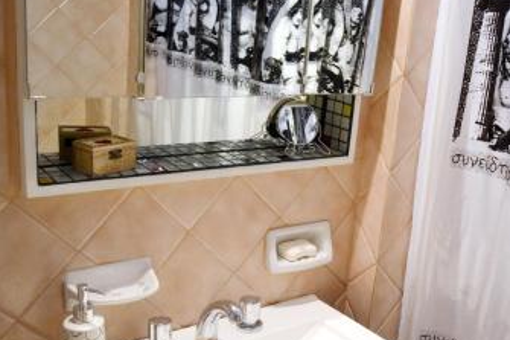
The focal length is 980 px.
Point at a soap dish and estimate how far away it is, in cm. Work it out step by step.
Location: (303, 237)
Opposite edges: (267, 256), (331, 238)
Apparent size = sqrt((331 - 267)**2 + (256 - 238)**2) = 66 px
Actual size ~ 13.9 cm
Depth = focal length * actual size / apparent size = 980 * 13.9 / 66 = 206.4 cm
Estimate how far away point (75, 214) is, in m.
1.66
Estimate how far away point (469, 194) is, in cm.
187.4
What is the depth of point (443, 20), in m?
1.85
